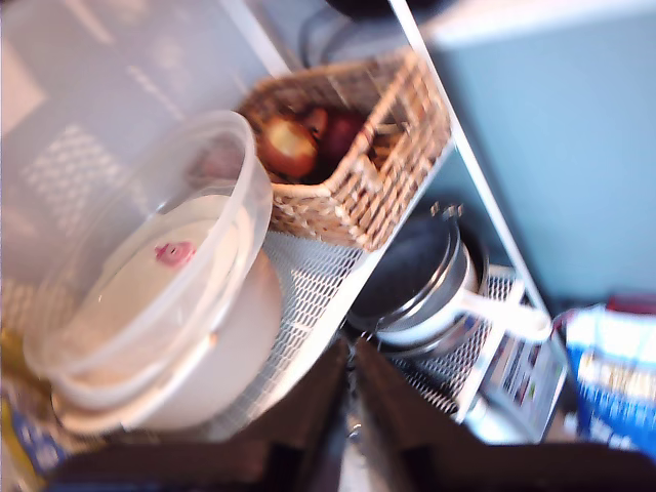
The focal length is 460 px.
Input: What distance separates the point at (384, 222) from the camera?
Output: about 47.9 cm
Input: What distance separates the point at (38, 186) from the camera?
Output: about 54.6 cm
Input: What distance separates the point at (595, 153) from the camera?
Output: about 55.4 cm
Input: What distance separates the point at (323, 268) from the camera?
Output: about 53.1 cm
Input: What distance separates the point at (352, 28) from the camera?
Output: about 65.1 cm
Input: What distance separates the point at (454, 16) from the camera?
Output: about 53.5 cm
